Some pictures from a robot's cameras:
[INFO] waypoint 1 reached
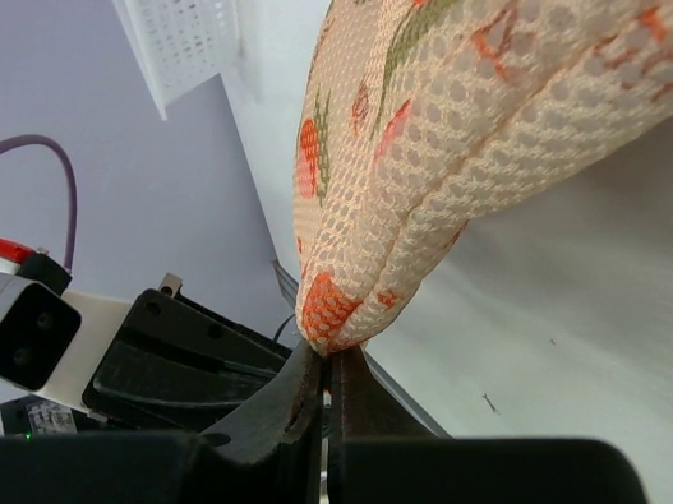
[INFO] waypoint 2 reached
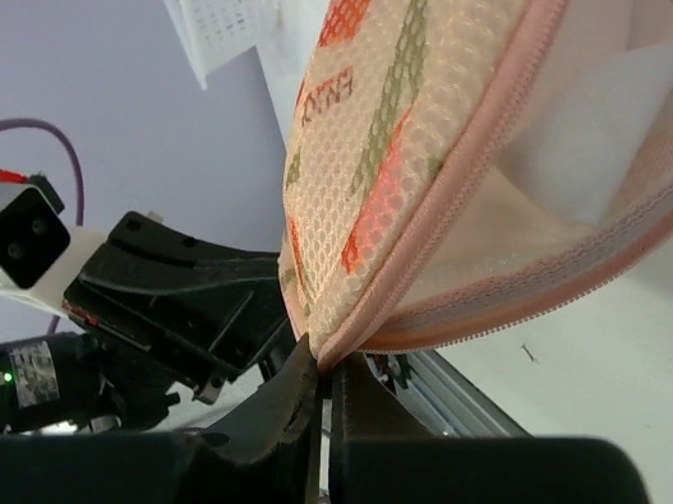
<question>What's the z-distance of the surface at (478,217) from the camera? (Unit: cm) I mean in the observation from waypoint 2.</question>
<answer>11.5 cm, roughly.</answer>
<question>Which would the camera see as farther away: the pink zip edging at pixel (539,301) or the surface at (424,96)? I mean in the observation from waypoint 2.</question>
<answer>The pink zip edging at pixel (539,301) is deeper.</answer>
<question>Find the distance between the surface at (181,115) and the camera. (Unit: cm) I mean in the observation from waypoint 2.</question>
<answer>That's 77.8 cm.</answer>
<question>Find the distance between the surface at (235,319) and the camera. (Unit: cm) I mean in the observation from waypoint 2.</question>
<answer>The camera is 26.9 cm from the surface at (235,319).</answer>
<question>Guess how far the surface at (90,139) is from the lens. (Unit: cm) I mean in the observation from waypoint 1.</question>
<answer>Around 73.5 cm.</answer>
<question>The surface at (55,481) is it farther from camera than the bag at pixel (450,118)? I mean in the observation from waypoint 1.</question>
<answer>no</answer>
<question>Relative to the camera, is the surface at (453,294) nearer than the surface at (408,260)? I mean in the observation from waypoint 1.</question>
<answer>no</answer>
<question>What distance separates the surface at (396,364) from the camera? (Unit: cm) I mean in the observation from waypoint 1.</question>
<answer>It's 42.9 cm away.</answer>
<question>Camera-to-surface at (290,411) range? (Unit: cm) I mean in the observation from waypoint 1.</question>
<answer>8.6 cm.</answer>
